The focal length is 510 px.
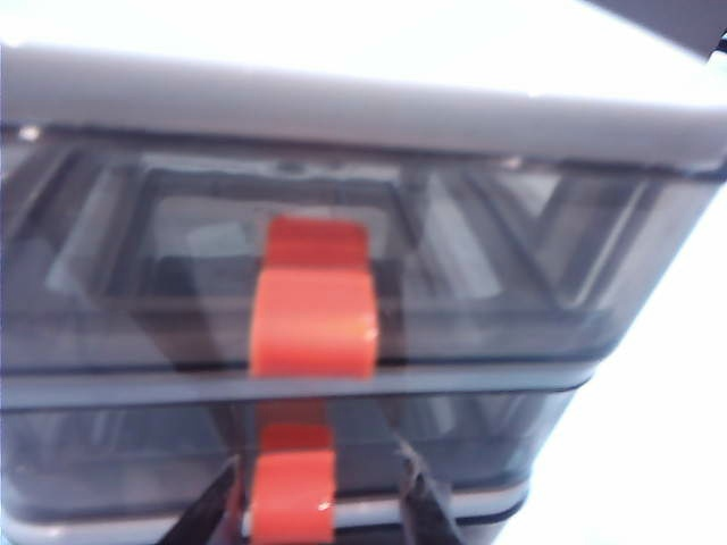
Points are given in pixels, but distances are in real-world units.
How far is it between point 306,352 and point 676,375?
25.7cm

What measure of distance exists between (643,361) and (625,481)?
83mm

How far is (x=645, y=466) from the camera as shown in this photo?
0.217 metres

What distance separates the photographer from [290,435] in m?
0.101

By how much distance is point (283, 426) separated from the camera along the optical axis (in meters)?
0.102

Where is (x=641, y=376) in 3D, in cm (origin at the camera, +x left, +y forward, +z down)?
(-13.6, 26.3, 5.2)

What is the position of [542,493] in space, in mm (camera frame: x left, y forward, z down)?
(-65, 200, 85)

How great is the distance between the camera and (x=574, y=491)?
203 mm

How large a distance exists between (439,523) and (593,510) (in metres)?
0.148

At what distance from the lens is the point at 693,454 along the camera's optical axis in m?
0.226

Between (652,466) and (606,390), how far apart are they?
0.135 feet

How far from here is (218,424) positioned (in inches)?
3.96

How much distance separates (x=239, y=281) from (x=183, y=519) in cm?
3.9

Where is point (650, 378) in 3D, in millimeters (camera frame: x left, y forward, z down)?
(-140, 262, 53)

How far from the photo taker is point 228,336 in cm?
9.5

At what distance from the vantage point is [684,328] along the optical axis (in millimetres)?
301

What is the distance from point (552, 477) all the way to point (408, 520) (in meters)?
0.146

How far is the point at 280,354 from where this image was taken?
7.3 cm
